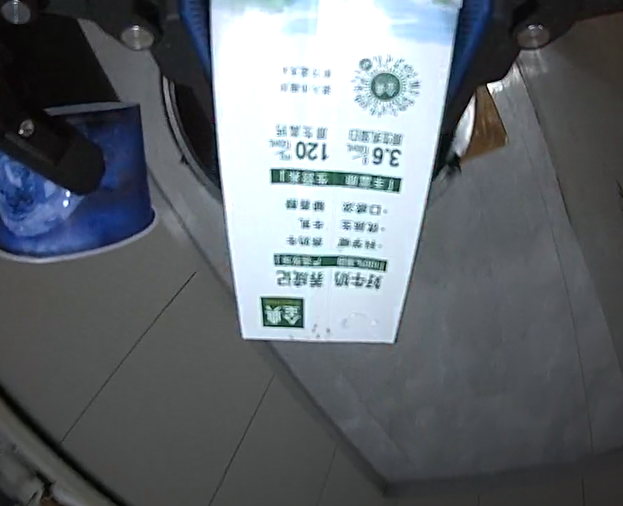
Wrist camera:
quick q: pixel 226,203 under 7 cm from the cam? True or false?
false
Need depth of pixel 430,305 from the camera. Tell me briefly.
121.7 cm from the camera.
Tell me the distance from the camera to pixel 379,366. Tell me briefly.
About 141.7 cm.
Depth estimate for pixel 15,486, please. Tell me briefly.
Close to 100.5 cm.
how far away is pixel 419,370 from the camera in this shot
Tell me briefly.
Depth: 137.3 cm.
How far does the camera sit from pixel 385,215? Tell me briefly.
Looks like 11.2 cm.
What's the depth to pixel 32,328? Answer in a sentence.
Pixel 32,328 sits about 79.9 cm away.
